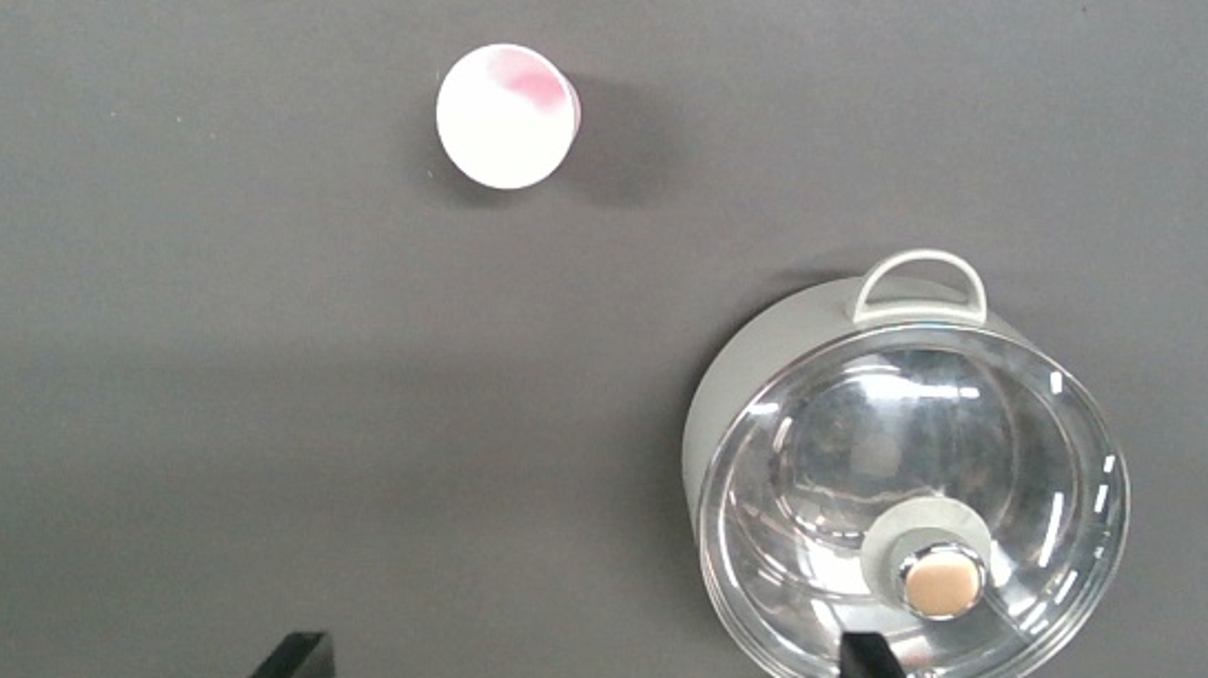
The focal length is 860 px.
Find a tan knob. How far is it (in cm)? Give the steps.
Location: (940, 583)
Endpoints: (905, 582), (983, 582)
Apparent size = 983 - 905 = 78 px
Physical size: about 3.9 cm
Depth = focal length * physical size / apparent size = 860 * 3.9 / 78 = 43.0 cm
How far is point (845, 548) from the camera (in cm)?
56.3
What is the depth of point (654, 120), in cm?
54.2
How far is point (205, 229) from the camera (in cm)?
56.5
